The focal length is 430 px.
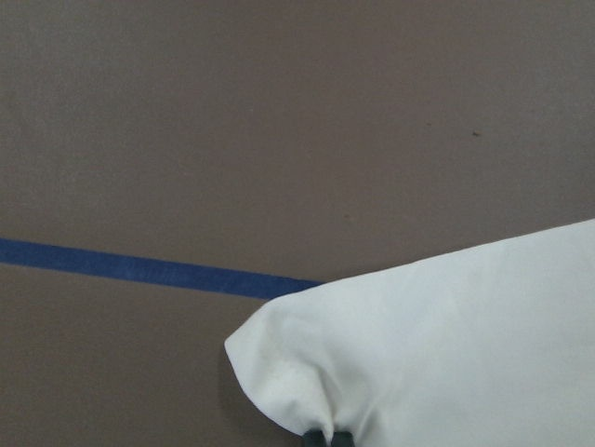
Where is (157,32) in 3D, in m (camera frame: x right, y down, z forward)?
(-0.070, -0.096, 0.214)

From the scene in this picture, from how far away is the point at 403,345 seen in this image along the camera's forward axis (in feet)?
0.537

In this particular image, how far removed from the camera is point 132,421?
15.8 cm

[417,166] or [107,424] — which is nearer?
[107,424]

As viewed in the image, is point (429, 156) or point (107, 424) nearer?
point (107, 424)

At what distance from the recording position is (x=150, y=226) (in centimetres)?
18.2

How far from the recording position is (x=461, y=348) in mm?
164

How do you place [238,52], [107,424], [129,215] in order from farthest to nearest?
[238,52]
[129,215]
[107,424]

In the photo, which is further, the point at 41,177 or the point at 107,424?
the point at 41,177

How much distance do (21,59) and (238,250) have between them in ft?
0.480

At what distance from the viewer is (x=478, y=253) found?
6.94 inches

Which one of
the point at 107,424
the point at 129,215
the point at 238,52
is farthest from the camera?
the point at 238,52

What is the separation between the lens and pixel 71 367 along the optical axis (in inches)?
6.48

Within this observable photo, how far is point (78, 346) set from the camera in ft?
0.547

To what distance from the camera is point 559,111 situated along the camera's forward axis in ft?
0.650

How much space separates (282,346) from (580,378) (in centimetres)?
11.2

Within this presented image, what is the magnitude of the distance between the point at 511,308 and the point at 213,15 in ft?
0.633

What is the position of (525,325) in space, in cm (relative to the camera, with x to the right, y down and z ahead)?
(8.8, 3.8, 16.6)

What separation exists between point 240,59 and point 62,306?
0.135m

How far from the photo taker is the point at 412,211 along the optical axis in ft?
0.602

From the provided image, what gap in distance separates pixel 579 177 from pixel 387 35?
11.0 centimetres

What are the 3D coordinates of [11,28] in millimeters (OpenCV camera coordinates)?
(-144, -99, 216)

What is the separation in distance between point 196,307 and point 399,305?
0.080 m
